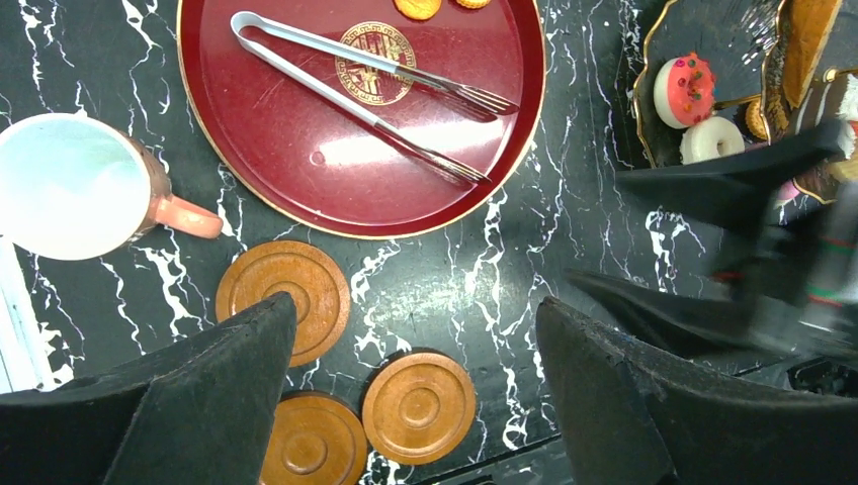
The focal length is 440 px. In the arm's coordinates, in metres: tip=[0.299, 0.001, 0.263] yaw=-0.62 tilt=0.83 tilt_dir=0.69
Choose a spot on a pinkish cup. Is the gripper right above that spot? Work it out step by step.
Pinkish cup: pixel (76, 188)
Going straight down, the gripper lands at: (340, 244)
Error right in the picture ~ -0.186 m
Error up in the picture ~ 0.045 m
Picture right, in the arm's axes = (cos(yaw), sin(yaw)) = (cos(-0.62), sin(-0.62)) = (0.814, -0.581)
Picture up, in the arm's axes = (-sin(yaw), cos(yaw)) = (0.581, 0.814)
Move = error right * picture right + error up * picture up = -0.186 * (0.814, -0.581) + 0.045 * (0.581, 0.814) = (-0.125, 0.145) m
New position = tip + move = (0.299, 0.001) + (-0.125, 0.145) = (0.174, 0.146) m
Distance to move = sqrt((-0.125)**2 + 0.145**2) = 0.191 m
Lined up (within 0.02 m)? 0.191 >= 0.02, so no
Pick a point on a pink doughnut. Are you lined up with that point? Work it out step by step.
Pink doughnut: pixel (684, 88)
Going straight down, the gripper lands at: (340, 244)
Error right in the picture ~ 0.324 m
Error up in the picture ~ 0.149 m
Picture right, in the arm's axes = (cos(yaw), sin(yaw)) = (cos(-0.62), sin(-0.62)) = (0.814, -0.581)
Picture up, in the arm's axes = (-sin(yaw), cos(yaw)) = (0.581, 0.814)
Move = error right * picture right + error up * picture up = 0.324 * (0.814, -0.581) + 0.149 * (0.581, 0.814) = (0.350, -0.067) m
New position = tip + move = (0.299, 0.001) + (0.350, -0.067) = (0.649, -0.066) m
Distance to move = sqrt(0.350**2 + (-0.067)**2) = 0.356 m
Lined up (within 0.02 m)? 0.356 >= 0.02, so no
